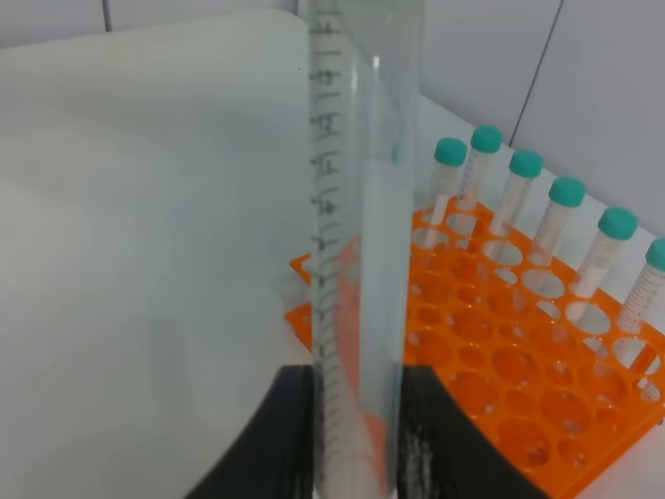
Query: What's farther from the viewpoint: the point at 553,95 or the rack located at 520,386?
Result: point at 553,95
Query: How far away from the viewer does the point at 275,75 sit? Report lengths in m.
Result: 0.73
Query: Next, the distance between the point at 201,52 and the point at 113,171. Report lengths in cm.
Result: 26
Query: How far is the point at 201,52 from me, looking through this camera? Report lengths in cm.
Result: 75
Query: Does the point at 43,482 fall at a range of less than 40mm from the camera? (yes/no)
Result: No.
